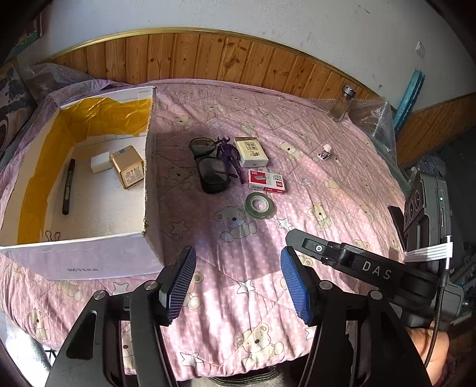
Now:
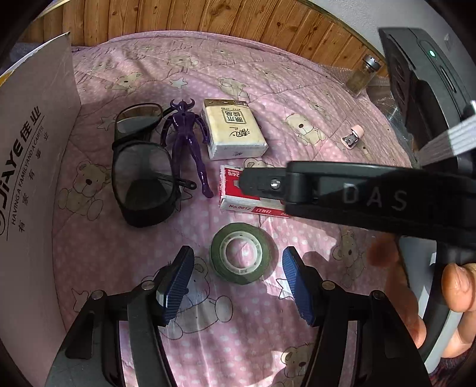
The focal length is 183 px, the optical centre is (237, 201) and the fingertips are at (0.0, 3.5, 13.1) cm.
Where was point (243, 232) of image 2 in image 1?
[259, 196]
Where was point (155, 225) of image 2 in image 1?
[219, 193]
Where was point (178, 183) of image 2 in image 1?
[229, 175]
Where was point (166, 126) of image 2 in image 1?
[218, 150]
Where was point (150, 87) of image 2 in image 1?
[199, 127]
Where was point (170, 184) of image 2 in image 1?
[225, 175]
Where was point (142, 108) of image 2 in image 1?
[200, 140]
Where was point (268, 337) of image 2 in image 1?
[275, 246]
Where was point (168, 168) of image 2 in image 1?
[223, 169]
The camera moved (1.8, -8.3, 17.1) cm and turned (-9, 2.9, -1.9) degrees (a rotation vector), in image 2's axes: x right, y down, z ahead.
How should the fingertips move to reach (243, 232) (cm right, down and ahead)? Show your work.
Same point in image 1: (259, 196)
Lens distortion: small
With the camera's turn undone = (259, 196) rotated by (9, -2.9, 1.9) degrees = (251, 168)
Parallax in y = 168 - 232 = -64 px
Pixels from centre = 168 - 201 = -33 px
Depth = (focal length * move down - pixels from centre * move ahead) / parallax = (183 * (-8.3) - (-33) * 17.1) / (-64) = (-1518.9 - (-564.3)) / (-64) = -954.6 / (-64) = 14.9 cm
Right of the camera = (x - centre x) * depth / focal length = (243 - 237) * 14.9 / 183 = 0.5 cm
Down from the camera = (y - centre y) * depth / focal length = (232 - 201) * 14.9 / 183 = 2.5 cm
From the fingertips = (right, down, depth) - fingertips = (0.5, 2.5, 14.9) - (0.0, 3.5, 13.1) = (0.5, -1.0, 1.8) cm
Between the fingers? no
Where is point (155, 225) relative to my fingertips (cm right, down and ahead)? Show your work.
Same point in image 1: (219, 193)
Lens distortion: small
With the camera's turn undone = (219, 193) rotated by (9, -2.9, 1.9) degrees = (210, 163)
Parallax in y = 163 - 225 = -62 px
Pixels from centre = 163 - 201 = -38 px
Depth = (focal length * move down - pixels from centre * move ahead) / parallax = (183 * (-8.3) - (-38) * 17.1) / (-62) = (-1518.9 - (-649.8)) / (-62) = -869.1 / (-62) = 14.0 cm
Right of the camera ≈ -6.8 cm
Down from the camera ≈ 1.9 cm
From the fingertips = (right, down, depth) - fingertips = (-6.8, 1.9, 14.0) - (0.0, 3.5, 13.1) = (-6.8, -1.6, 0.9) cm
Between the fingers? no
